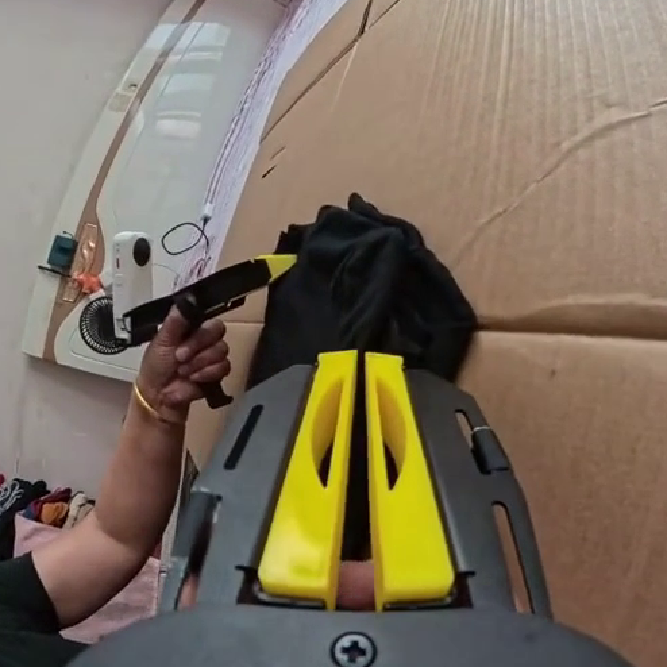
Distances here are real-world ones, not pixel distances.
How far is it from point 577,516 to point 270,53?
255.6 centimetres

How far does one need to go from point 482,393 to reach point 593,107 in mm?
205

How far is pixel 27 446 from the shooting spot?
5.422 feet

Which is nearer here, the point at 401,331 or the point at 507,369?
the point at 507,369

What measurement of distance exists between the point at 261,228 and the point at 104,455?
1742 mm

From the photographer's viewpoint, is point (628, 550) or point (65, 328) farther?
point (65, 328)

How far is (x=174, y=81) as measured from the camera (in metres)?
1.894

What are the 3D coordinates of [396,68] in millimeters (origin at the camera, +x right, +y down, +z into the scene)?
(87, -390, 477)

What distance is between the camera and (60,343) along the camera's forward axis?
167.2 centimetres

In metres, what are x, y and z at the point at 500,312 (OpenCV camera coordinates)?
(0.105, -0.014, 0.224)

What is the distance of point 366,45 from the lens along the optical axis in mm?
635

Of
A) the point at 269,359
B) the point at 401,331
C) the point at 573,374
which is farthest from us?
the point at 269,359

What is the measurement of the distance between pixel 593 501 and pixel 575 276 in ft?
0.390

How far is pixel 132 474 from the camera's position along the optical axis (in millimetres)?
527

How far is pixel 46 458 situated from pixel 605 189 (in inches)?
96.71

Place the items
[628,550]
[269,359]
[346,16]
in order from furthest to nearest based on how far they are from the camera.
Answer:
1. [346,16]
2. [269,359]
3. [628,550]

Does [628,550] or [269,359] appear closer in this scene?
[628,550]

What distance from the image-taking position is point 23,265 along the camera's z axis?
1662 millimetres

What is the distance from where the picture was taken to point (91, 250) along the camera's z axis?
69.09 inches

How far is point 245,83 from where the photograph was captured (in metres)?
2.046

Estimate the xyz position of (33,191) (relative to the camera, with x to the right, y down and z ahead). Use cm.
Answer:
(-169.2, -82.2, 166.6)

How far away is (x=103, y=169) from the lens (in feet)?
5.820

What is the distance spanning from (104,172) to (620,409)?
2342 mm
